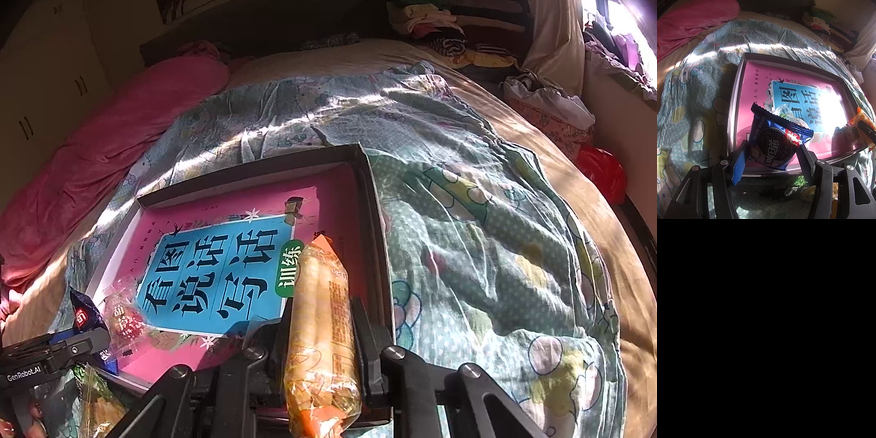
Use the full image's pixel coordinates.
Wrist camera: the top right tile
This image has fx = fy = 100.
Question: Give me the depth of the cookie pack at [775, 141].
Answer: ~9.1 cm

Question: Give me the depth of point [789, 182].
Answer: ~7.7 cm

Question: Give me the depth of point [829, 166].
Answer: ~6.1 cm

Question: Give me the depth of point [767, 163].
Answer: ~9.7 cm

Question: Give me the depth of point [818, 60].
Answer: ~37.4 cm

